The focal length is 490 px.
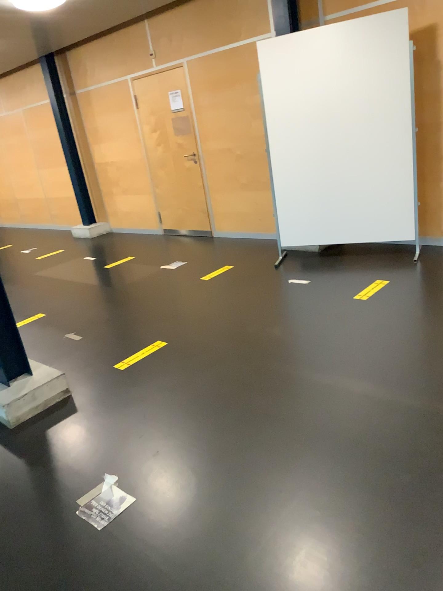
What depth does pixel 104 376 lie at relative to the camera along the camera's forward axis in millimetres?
3090

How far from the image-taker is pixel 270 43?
4.10 m

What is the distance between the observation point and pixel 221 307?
388 cm

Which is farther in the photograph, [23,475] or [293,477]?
[23,475]

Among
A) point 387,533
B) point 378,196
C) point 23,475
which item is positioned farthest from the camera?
point 378,196

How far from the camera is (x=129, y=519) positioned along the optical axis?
1.89 meters

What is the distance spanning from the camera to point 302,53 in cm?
403

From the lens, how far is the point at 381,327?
10.2 ft

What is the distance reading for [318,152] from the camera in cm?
430

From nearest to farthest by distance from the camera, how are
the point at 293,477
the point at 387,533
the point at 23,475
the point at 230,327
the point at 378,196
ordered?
the point at 387,533, the point at 293,477, the point at 23,475, the point at 230,327, the point at 378,196

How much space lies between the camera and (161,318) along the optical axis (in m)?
3.85

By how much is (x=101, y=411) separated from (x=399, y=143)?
123 inches

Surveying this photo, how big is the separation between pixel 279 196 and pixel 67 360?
2414mm

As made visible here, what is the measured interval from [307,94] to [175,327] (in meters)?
2.27

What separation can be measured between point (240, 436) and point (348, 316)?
1.41 metres

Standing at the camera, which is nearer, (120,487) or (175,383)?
(120,487)

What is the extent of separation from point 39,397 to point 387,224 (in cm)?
316

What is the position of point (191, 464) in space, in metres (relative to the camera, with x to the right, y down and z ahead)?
(-0.13, 0.77, 2.15)

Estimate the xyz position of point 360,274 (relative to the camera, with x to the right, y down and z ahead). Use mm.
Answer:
(1164, -119, 4086)

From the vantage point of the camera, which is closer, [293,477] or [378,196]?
[293,477]

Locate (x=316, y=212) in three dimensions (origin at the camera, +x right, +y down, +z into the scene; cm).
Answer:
(88, -71, 452)

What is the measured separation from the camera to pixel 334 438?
2.14 metres

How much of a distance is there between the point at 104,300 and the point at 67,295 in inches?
19.5
